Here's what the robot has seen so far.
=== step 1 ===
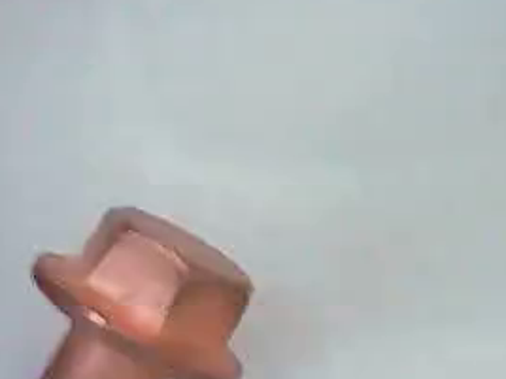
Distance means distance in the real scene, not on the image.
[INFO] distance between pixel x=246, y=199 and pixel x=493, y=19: 59 millimetres
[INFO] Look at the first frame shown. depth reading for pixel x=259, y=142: 168 millimetres
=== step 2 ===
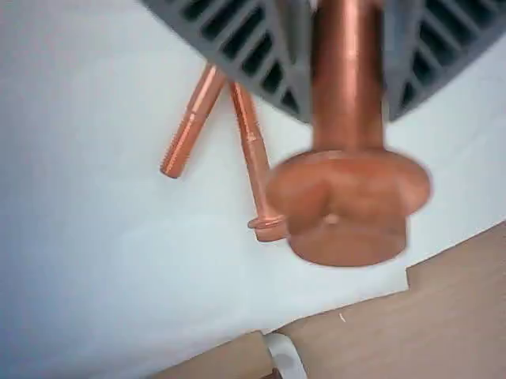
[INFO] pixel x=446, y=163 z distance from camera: 313 millimetres
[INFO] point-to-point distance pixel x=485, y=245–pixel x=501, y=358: 90 millimetres
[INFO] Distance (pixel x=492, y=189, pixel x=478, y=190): 11 millimetres
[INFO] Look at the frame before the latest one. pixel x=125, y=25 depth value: 170 millimetres
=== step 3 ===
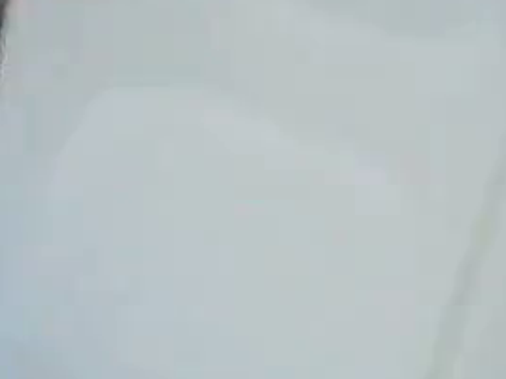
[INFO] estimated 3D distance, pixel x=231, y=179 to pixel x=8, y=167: 65 millimetres
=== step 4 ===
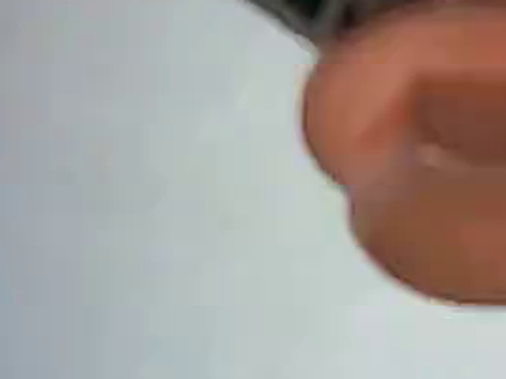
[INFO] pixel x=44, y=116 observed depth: 279 millimetres
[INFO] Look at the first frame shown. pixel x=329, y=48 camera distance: 169 millimetres
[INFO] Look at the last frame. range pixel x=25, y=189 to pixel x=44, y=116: 25 millimetres
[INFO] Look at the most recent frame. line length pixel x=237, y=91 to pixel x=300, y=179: 36 millimetres
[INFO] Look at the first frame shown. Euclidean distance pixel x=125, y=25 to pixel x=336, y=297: 67 millimetres
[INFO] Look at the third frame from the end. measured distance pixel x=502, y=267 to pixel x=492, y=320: 43 millimetres
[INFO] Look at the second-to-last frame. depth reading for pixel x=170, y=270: 249 millimetres
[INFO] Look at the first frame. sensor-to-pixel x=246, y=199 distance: 168 millimetres
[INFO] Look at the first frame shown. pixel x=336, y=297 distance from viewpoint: 167 millimetres
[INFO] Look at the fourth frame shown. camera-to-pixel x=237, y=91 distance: 283 millimetres
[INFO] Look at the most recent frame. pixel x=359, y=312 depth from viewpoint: 286 millimetres
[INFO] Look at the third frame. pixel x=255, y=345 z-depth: 248 millimetres
